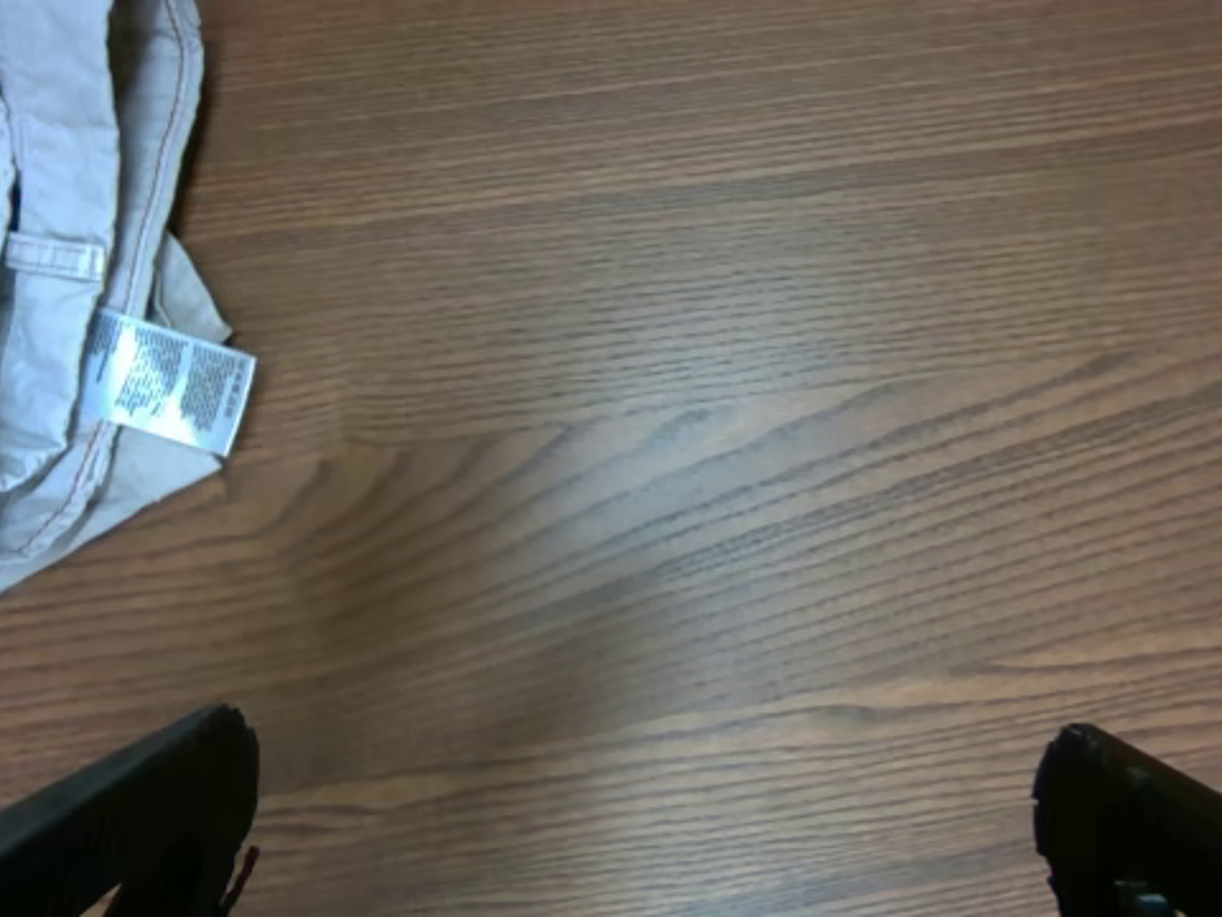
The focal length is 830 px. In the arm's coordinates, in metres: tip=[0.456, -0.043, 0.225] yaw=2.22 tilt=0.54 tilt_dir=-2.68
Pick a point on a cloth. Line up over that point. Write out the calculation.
Cloth: pixel (14, 131)
Where the gripper would land: (582, 593)
Gap right in the image: about -0.189 m
Gap up in the image: about 0.153 m
Image right, in the arm's axes = (cos(yaw), sin(yaw)) = (cos(2.22), sin(2.22)) = (-0.605, 0.797)
Image up, in the arm's axes = (-sin(yaw), cos(yaw)) = (-0.797, -0.605)
Move = gap right * image right + gap up * image up = -0.189 * (-0.605, 0.797) + 0.153 * (-0.797, -0.605) = (-0.008, -0.243) m
New position = tip + move = (0.456, -0.043) + (-0.008, -0.243) = (0.448, -0.286) m
Length of the move = sqrt((-0.008)^2 + (-0.243)^2) = 0.243 m
Lined up already (within 0.02 m)? 0.243 >= 0.02, so no
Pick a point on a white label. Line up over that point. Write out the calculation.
White label: pixel (166, 380)
Where the gripper would land: (582, 593)
Gap right in the image: about -0.145 m
Gap up in the image: about 0.076 m
Image right, in the arm's axes = (cos(yaw), sin(yaw)) = (cos(2.22), sin(2.22)) = (-0.605, 0.797)
Image up, in the arm's axes = (-sin(yaw), cos(yaw)) = (-0.797, -0.605)
Move = gap right * image right + gap up * image up = -0.145 * (-0.605, 0.797) + 0.076 * (-0.797, -0.605) = (0.027, -0.162) m
New position = tip + move = (0.456, -0.043) + (0.027, -0.162) = (0.483, -0.205) m
Length of the move = sqrt(0.027^2 + (-0.162)^2) = 0.164 m
Lined up already (within 0.02 m)? 0.164 >= 0.02, so no
